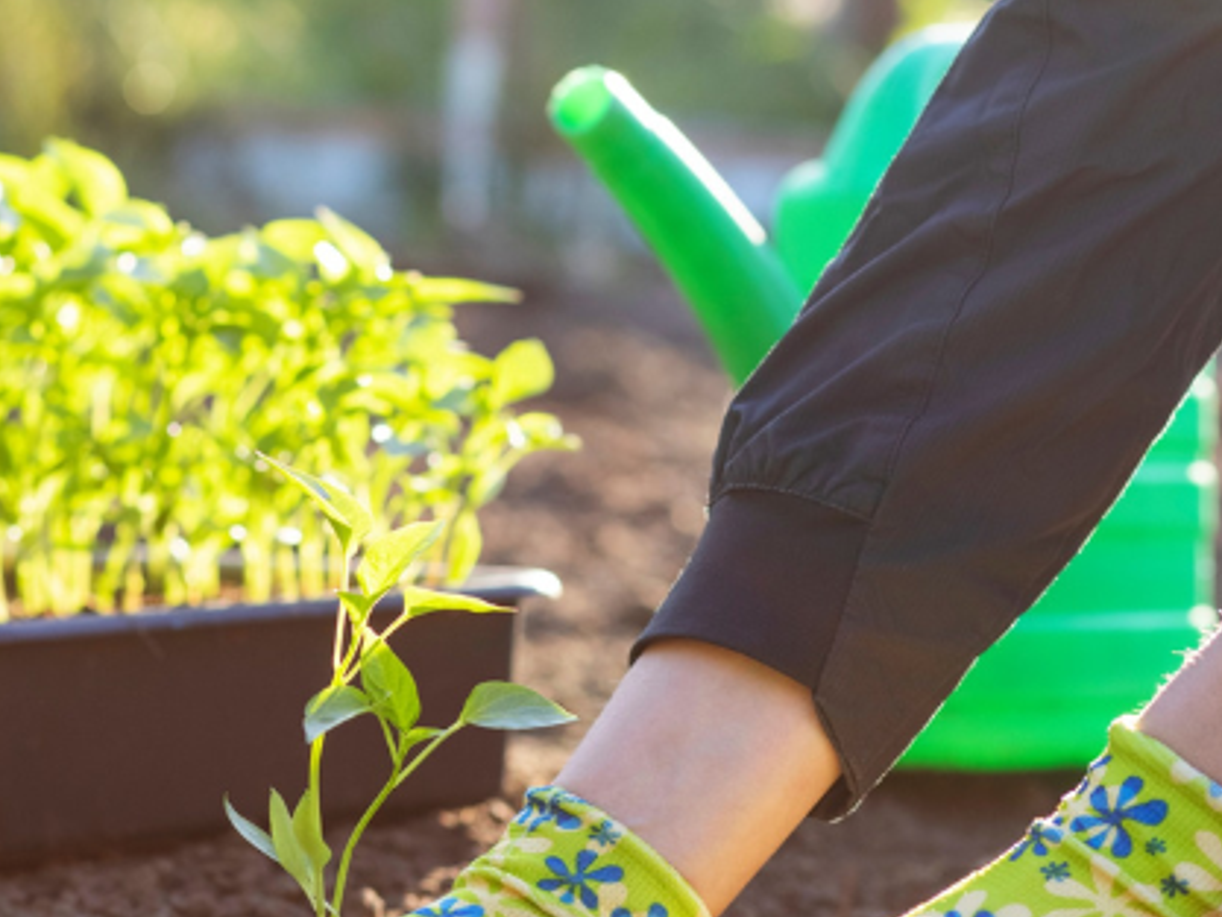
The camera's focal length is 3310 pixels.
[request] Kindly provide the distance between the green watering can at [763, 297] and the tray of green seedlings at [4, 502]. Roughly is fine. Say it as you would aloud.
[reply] Thirty centimetres.
